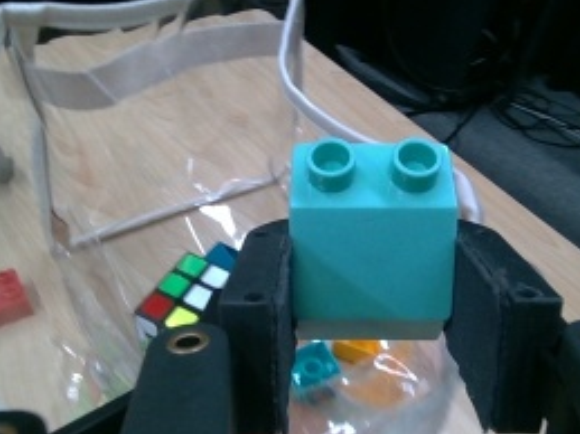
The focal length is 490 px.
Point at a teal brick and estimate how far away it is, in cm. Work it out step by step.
Location: (372, 200)
Opposite edges: (373, 144), (373, 336)
Size in pixels = 336 - 144 = 192 px
Actual size: about 3.7 cm
Depth = focal length * actual size / size in pixels = 490 * 3.7 / 192 = 9.4 cm
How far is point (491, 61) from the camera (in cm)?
188.1
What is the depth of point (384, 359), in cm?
34.7
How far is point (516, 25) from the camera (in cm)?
185.0
